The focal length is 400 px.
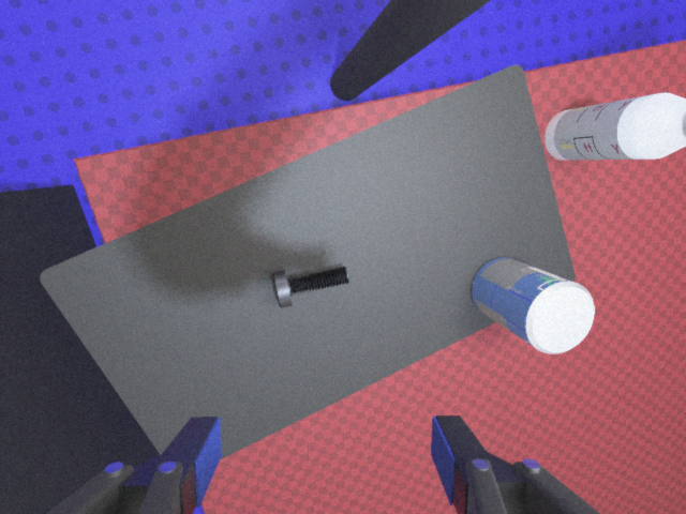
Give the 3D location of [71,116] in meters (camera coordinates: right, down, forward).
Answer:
(-0.691, -0.358, 1.012)

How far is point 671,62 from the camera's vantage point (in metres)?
0.462

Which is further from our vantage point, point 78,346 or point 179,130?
point 179,130

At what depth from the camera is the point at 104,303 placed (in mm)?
399

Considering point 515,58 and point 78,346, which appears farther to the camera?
point 515,58

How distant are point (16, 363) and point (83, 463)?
26.0 centimetres

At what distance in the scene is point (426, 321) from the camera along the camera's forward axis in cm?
47.4

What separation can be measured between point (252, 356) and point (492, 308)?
268mm

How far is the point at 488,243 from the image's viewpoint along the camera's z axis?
467mm

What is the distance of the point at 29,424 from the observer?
682 mm

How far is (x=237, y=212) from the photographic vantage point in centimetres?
40.4

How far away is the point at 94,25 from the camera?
980 millimetres

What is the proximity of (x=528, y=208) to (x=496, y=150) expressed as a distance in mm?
81

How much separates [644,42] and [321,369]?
1.518 m

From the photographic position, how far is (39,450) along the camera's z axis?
68.9 centimetres

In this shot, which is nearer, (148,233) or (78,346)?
(148,233)

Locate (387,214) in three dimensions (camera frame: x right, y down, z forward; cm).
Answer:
(4.9, -4.6, 43.6)

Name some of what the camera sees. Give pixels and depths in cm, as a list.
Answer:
- bolt (307, 283): 40.8 cm
- can (534, 304): 37.0 cm
- bottle (620, 130): 35.7 cm
